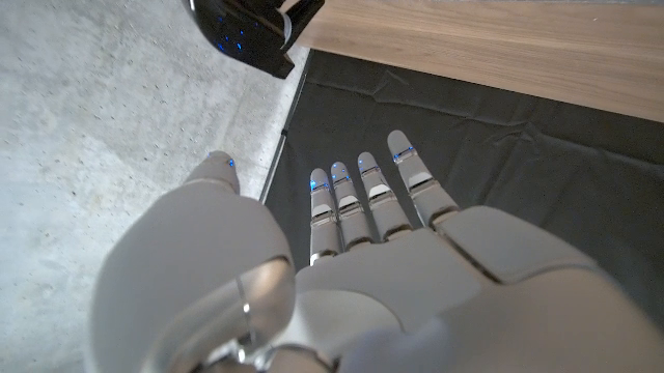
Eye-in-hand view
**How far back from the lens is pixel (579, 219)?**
about 0.465 meters

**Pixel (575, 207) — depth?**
about 0.470 meters

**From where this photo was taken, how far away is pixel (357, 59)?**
about 0.836 meters

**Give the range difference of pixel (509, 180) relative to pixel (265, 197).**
about -0.519 meters

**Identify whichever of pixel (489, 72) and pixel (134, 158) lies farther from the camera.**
pixel (134, 158)

